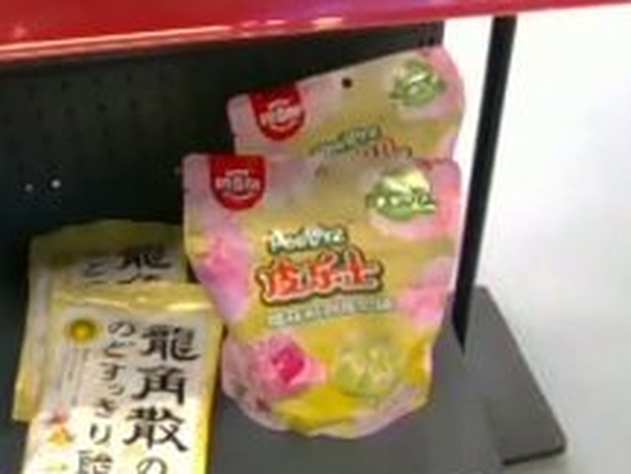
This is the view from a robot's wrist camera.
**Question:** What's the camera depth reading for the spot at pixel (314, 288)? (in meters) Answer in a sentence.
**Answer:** From the look of it, the spot at pixel (314, 288) is 0.624 metres from the camera.

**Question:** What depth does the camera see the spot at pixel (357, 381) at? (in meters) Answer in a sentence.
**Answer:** The z-distance from the camera to the spot at pixel (357, 381) is 0.662 metres.

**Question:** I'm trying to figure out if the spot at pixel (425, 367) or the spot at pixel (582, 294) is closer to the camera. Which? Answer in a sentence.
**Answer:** From the camera's viewpoint, the closer of the spot at pixel (425, 367) and the spot at pixel (582, 294) is the spot at pixel (425, 367).

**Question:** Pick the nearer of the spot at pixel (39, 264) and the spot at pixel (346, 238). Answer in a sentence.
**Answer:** Between the spot at pixel (39, 264) and the spot at pixel (346, 238), the one more in the foreground is the spot at pixel (346, 238).

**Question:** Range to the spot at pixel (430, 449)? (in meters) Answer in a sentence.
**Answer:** From the viewpoint of this photo, the spot at pixel (430, 449) is 0.686 metres away.

